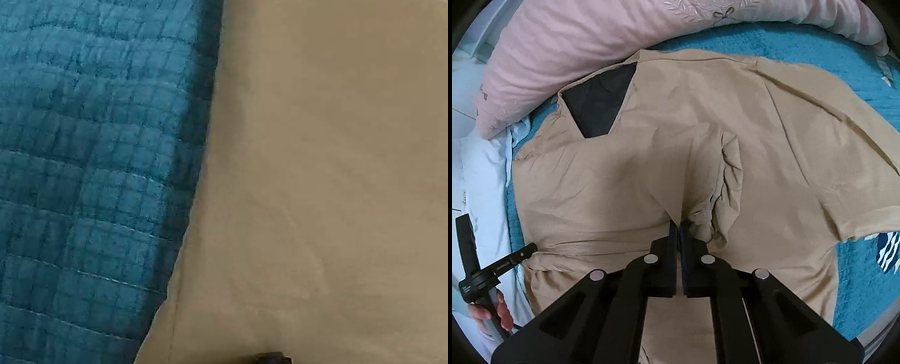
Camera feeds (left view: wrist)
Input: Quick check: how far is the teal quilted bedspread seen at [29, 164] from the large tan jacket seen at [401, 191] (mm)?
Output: Around 134 millimetres, point to point.
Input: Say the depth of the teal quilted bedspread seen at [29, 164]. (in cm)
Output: It's about 13.3 centimetres away.
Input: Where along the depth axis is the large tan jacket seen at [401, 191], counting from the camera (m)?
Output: Maybe 0.135 metres.
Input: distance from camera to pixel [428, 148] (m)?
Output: Roughly 0.139 metres from the viewpoint.
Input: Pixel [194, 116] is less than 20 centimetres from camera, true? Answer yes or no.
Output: Yes
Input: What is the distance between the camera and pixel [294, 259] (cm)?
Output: 12.6 centimetres or so.
